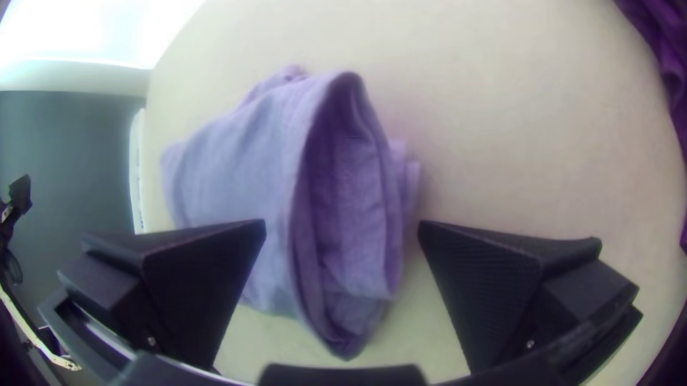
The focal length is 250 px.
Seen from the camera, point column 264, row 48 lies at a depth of 0.198 metres.
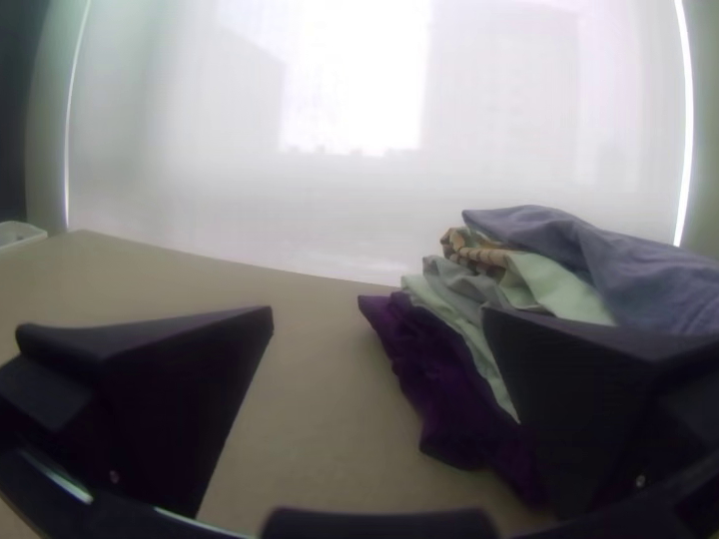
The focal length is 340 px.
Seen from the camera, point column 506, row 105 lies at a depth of 0.553 metres.
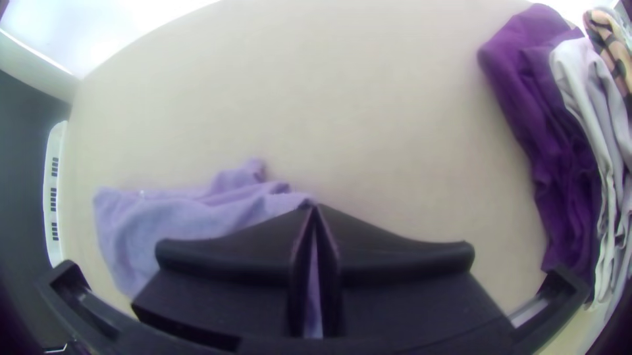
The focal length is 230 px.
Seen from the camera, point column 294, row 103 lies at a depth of 0.192 metres.
